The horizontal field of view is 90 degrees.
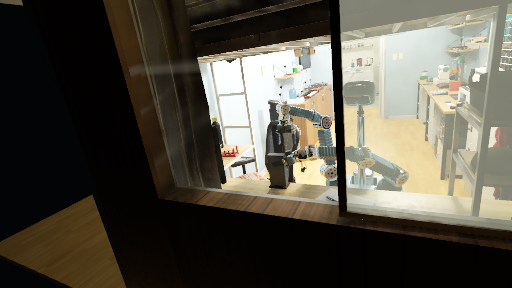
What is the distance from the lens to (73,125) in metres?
1.369

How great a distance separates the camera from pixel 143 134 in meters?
1.178

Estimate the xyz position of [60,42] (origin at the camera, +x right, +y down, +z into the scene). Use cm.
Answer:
(-90.1, -46.8, 119.3)

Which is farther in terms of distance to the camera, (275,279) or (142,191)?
(142,191)

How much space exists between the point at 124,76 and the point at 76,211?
9.689 feet

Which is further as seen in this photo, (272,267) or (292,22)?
(272,267)

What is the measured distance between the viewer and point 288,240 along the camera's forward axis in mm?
999

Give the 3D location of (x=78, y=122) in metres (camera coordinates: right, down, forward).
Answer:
(-0.919, -0.111, 1.340)

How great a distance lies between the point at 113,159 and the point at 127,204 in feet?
0.858

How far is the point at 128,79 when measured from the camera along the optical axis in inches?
43.54

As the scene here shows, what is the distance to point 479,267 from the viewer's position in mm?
733

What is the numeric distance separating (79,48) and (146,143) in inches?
20.03

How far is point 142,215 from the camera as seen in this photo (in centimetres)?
136.8

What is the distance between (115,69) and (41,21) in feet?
1.593

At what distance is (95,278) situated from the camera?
2.062 meters

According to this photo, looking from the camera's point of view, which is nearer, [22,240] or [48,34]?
[48,34]

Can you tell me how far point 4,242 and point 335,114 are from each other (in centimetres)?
371.3

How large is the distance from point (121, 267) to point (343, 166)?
158.0 cm

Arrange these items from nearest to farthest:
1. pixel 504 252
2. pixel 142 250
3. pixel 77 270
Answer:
pixel 504 252, pixel 142 250, pixel 77 270

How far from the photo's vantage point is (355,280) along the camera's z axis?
92.7cm

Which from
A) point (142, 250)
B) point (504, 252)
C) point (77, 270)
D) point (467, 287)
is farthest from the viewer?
point (77, 270)

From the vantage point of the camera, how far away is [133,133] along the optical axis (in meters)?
1.183

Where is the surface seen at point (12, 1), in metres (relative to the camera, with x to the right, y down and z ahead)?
(-2.586, -1.513, 2.749)
